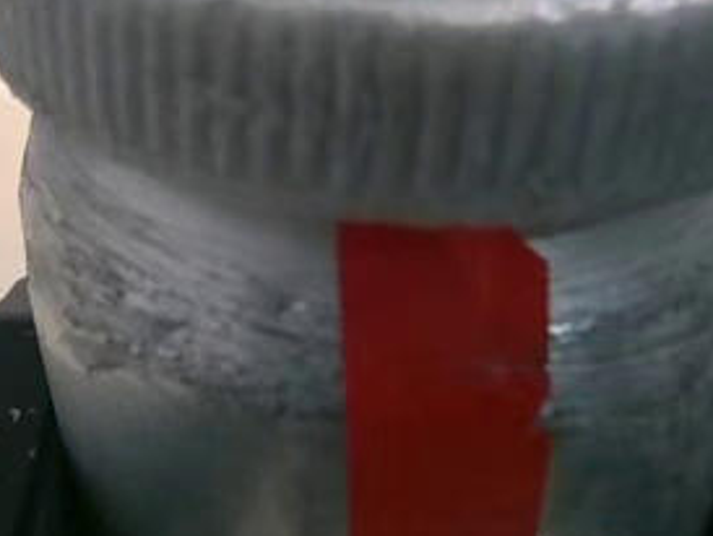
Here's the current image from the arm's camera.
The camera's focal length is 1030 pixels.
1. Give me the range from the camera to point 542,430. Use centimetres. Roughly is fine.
6cm
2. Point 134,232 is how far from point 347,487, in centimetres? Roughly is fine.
2cm
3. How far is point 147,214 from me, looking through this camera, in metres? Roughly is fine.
0.05m
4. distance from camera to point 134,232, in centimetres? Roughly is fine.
5cm
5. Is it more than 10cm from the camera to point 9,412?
nope
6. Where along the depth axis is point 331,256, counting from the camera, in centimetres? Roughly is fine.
5cm
